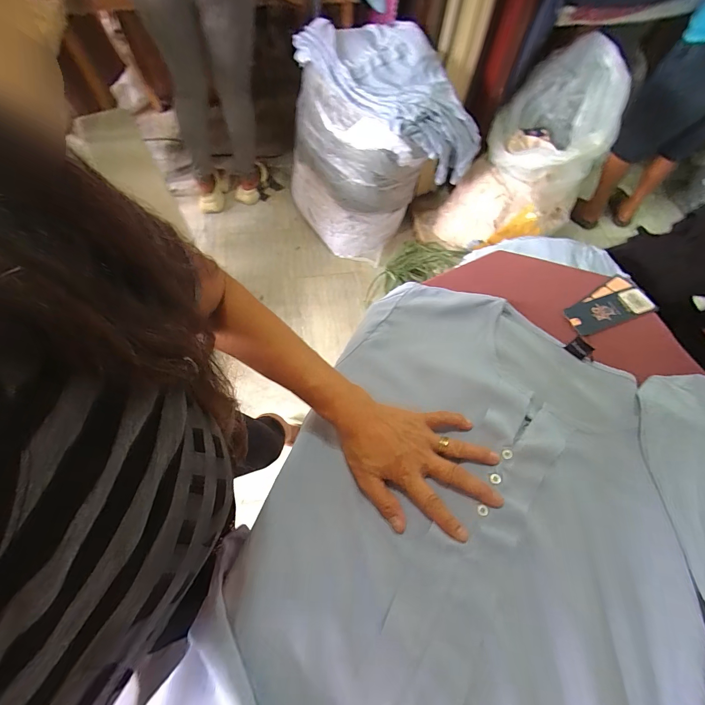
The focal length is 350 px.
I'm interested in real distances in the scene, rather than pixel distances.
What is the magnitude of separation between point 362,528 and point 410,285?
12.61 inches

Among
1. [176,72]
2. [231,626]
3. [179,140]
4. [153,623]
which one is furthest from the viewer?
[179,140]

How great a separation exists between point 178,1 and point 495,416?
138.4 centimetres

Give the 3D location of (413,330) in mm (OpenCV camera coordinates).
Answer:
(82, -29, 464)

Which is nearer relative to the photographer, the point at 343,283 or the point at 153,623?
the point at 153,623

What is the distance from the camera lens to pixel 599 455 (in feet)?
1.190

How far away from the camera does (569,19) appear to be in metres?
1.121

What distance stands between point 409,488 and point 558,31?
160.0 centimetres

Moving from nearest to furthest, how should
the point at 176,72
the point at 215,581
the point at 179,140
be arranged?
the point at 215,581
the point at 176,72
the point at 179,140

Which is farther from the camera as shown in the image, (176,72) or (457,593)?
(176,72)

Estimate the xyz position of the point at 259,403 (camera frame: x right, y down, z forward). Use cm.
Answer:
(-34.5, 19.1, 128.6)

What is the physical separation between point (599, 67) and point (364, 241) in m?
0.982

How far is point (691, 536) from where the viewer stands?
12.28 inches

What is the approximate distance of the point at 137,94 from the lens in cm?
202.6

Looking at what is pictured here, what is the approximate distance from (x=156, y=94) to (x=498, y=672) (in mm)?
2751

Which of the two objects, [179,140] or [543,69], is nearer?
[543,69]

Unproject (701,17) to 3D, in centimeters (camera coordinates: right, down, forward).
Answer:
(114.7, -110.2, 113.5)

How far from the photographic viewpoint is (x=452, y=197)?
1.511m

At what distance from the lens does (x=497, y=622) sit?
30.1cm

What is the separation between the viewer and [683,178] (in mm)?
1785

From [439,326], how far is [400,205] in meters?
1.124

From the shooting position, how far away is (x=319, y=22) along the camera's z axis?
1136mm

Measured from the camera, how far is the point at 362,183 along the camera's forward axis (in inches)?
51.43
